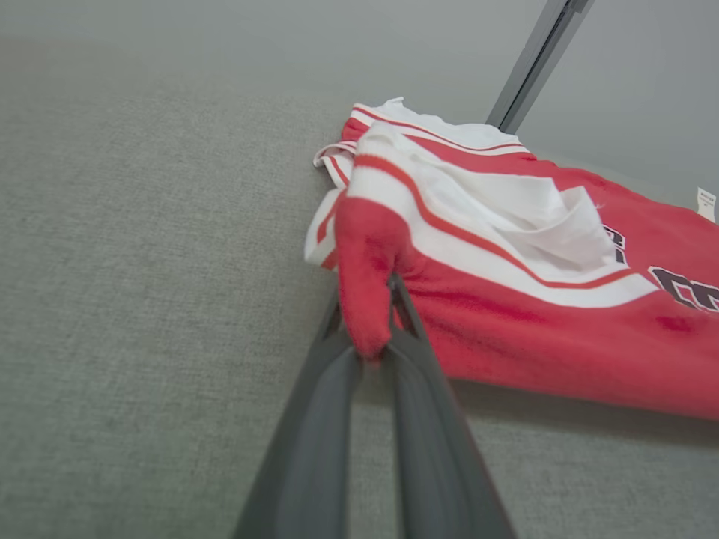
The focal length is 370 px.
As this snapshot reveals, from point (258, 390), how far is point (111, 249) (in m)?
0.09

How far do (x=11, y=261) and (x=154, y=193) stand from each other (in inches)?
2.60

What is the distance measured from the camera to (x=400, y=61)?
59.5 cm

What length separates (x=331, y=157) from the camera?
235 millimetres

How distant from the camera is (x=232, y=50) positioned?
0.60m

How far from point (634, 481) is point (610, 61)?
687 mm

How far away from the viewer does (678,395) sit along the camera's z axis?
0.14 m

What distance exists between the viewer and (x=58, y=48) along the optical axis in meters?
0.31

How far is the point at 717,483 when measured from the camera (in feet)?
0.51

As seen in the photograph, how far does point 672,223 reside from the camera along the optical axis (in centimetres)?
29.9

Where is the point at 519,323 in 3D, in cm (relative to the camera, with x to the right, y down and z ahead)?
(6.3, 2.1, 14.1)

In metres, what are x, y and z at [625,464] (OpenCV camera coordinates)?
(0.115, 0.085, 0.151)

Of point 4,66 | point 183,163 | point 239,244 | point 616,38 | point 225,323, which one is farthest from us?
point 616,38

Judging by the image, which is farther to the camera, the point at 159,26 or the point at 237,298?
the point at 159,26

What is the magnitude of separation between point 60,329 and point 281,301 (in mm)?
81

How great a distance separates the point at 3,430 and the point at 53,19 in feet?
2.45

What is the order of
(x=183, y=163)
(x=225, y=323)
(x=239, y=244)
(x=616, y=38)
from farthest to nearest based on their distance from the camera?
(x=616, y=38) > (x=183, y=163) > (x=239, y=244) > (x=225, y=323)

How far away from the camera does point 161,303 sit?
153 millimetres

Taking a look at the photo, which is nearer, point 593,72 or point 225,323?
point 225,323

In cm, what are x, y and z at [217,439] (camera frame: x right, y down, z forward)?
(-4.7, 5.7, 12.6)

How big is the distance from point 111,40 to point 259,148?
56.0 cm

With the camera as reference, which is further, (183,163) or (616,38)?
(616,38)

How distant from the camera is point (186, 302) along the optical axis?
15.6 centimetres
